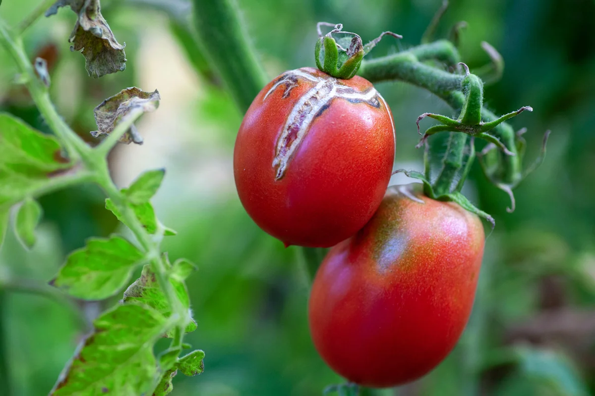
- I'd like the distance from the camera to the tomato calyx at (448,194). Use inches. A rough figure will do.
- 13in or so.
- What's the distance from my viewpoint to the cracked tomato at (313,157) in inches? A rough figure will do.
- Depth: 11in.
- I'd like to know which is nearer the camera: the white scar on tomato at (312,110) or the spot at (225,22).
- That would be the white scar on tomato at (312,110).
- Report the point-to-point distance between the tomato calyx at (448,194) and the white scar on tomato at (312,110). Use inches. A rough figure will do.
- It's about 3in.
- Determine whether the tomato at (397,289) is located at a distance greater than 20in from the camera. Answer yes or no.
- No
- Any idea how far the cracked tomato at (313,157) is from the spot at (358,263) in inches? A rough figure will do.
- It comes to 2in.
